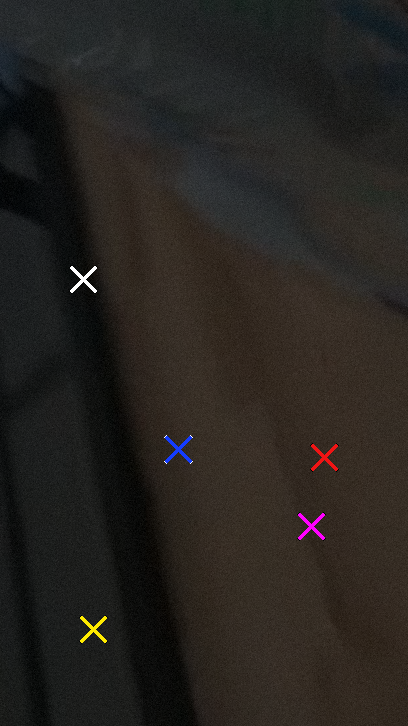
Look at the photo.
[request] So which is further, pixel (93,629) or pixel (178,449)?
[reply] Pixel (93,629).
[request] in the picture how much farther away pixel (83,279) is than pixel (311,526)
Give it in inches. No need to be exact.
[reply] 6 in.
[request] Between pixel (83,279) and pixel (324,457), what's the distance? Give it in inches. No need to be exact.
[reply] 9 in.
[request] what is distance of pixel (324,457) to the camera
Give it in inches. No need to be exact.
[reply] 15 in.
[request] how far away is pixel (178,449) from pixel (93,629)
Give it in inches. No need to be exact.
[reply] 59 in.
